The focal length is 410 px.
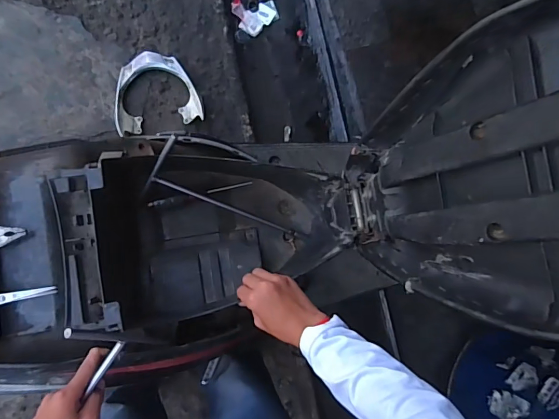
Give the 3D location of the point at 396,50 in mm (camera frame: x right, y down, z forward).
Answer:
(368, -505, 1337)

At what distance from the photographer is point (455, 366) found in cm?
130.7

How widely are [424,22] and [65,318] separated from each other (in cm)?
133.2

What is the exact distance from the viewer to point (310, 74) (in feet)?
4.409

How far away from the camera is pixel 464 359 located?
130.0cm

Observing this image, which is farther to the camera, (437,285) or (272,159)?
(272,159)

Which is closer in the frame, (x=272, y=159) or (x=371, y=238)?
(x=371, y=238)

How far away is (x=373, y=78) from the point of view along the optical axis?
134.6 centimetres

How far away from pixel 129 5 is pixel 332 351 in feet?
4.058

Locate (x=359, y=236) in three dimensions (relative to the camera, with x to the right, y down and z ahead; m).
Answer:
(0.120, 0.040, 0.633)

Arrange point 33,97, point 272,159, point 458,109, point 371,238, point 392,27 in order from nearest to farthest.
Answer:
point 458,109, point 371,238, point 272,159, point 33,97, point 392,27

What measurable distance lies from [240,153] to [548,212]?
1.813ft

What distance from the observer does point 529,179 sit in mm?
415

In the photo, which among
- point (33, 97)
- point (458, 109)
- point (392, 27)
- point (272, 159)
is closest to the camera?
point (458, 109)

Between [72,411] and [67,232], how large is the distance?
0.730 feet

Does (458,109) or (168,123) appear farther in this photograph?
(168,123)

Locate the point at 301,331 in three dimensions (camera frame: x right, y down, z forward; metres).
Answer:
(0.026, 0.152, 0.516)

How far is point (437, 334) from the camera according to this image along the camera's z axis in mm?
1297

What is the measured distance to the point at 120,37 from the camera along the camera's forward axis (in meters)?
1.246

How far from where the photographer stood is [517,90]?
422mm

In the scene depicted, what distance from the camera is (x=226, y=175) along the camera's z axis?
0.722 m

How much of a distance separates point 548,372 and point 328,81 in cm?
99.1

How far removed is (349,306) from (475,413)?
433mm
